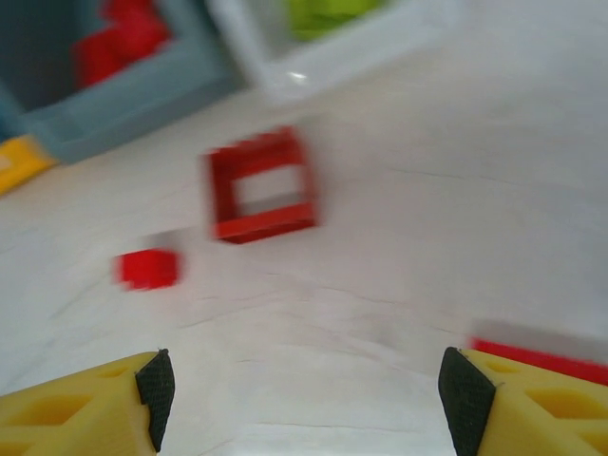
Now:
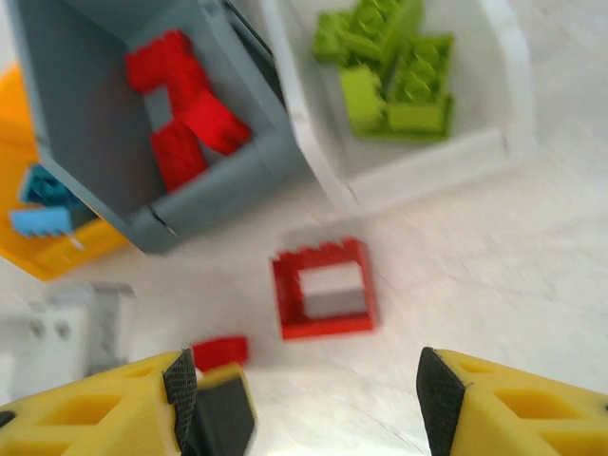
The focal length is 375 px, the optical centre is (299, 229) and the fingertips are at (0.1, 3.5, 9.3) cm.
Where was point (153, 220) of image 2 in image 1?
[64, 116]
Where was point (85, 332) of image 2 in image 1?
out of view
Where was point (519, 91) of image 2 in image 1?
out of view
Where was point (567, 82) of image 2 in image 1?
out of view
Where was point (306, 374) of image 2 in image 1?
[241, 283]
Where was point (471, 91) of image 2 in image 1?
out of view
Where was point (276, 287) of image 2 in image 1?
[208, 184]
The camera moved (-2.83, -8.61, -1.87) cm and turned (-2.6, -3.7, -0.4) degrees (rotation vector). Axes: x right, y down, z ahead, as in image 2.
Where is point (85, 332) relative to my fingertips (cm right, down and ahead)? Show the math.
In image 1: out of view, so can't triangulate
Depth ≈ 16.7 cm
Right of the camera ≈ -9.7 cm
Down from the camera ≈ 4.7 cm
Offset = (right, down, depth) - fingertips = (-9.7, 4.7, 16.7) - (0.1, 3.5, 9.3) = (-9.8, 1.2, 7.4) cm
If I closed now, would that point be between the fingertips? no
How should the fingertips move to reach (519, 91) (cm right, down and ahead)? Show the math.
In image 1: out of view, so can't triangulate
Depth ≈ 18.6 cm
Right of the camera = (x - centre x) · depth / focal length = (519 - 299) · 18.6 / 375 = 10.9 cm
Down from the camera = (y - centre y) · depth / focal length = (91 - 229) · 18.6 / 375 = -6.8 cm
Offset = (right, down, depth) - fingertips = (10.9, -6.8, 18.6) - (0.1, 3.5, 9.3) = (10.8, -10.3, 9.3) cm
If I closed now, would that point be between the fingertips? no
